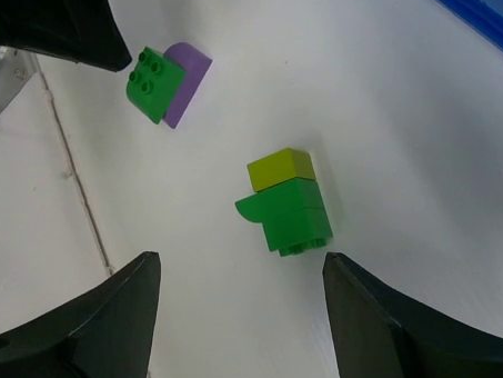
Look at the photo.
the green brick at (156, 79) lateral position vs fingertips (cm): 6.3 left
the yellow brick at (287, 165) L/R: right
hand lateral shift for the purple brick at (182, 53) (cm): 4.7 left
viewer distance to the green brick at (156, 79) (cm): 32.0
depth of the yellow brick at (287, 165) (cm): 26.8
